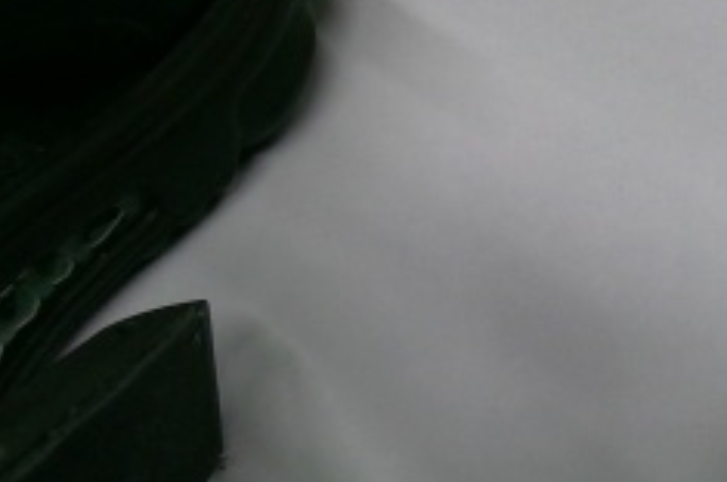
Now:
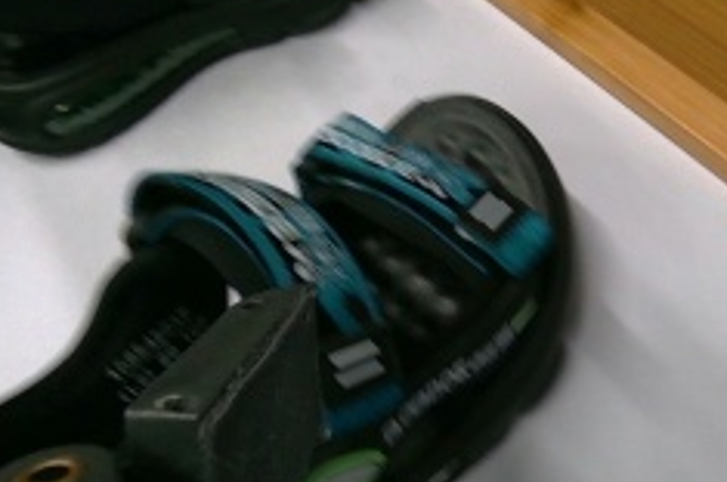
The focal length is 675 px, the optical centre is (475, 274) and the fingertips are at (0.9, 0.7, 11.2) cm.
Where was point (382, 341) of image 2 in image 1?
out of view
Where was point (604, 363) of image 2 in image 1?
[390, 66]
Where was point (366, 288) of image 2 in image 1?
out of view
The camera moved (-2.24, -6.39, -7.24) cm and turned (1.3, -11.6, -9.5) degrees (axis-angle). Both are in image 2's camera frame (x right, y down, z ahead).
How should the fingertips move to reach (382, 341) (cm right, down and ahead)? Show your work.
Same point in image 1: out of view, so can't triangulate
Depth by eye ≈ 14.1 cm
Right of the camera = (x - centre x) · depth / focal length = (382 - 475) · 14.1 / 675 = -1.9 cm
Down from the camera = (y - centre y) · depth / focal length = (341 - 274) · 14.1 / 675 = 1.4 cm
Offset = (right, down, depth) - fingertips = (-1.9, 1.4, 14.1) - (0.9, 0.7, 11.2) = (-2.8, 0.7, 2.9) cm
Between the fingers? no
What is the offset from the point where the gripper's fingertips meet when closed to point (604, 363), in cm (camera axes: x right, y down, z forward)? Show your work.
Same point in image 1: (390, 66)
Lens distortion: small
Corrected for the turn = (390, 66) rotated by (-1.3, 11.6, 9.5) degrees = (561, 83)
Shift in y = 83 - 363 = -280 px
Pixels from centre = 83 - 274 = -191 px
Depth = (focal length · move down - pixels from centre · move ahead) / shift = (675 · (-6.39) - (-191) · (-7.24)) / (-280) = (-4313.25 - 1382.84) / (-280) = -5696.09 / (-280) = 20.3 cm
Right of the camera = (x - centre x) · depth / focal length = (604 - 475) · 20.3 / 675 = 3.9 cm
Down from the camera = (y - centre y) · depth / focal length = (363 - 274) · 20.3 / 675 = 2.7 cm
Offset = (right, down, depth) - fingertips = (3.9, 2.7, 20.3) - (0.9, 0.7, 11.2) = (3.0, 2.0, 9.1) cm
Between the fingers? no
